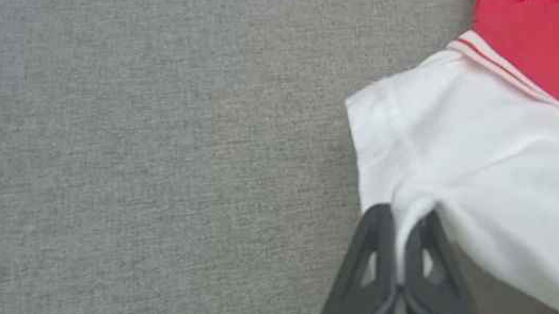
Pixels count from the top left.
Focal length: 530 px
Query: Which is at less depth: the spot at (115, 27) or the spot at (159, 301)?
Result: spot at (159, 301)
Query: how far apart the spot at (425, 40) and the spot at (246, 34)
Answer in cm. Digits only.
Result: 7.8
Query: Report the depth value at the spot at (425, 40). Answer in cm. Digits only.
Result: 23.0
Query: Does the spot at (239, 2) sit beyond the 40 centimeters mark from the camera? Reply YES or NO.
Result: NO
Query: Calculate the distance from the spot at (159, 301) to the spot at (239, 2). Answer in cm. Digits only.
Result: 13.3
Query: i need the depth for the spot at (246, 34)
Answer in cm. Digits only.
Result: 23.5
